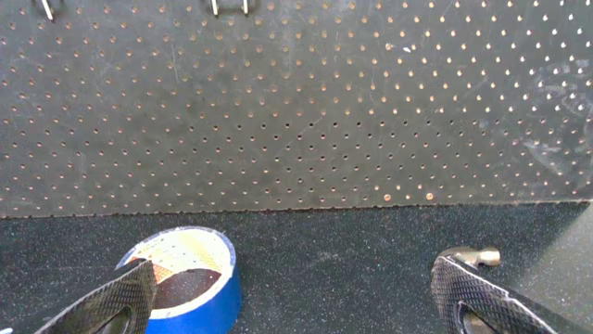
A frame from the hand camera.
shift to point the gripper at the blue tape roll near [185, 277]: 109 mm left / 158 mm down.
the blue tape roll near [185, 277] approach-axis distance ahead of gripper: 134 mm.
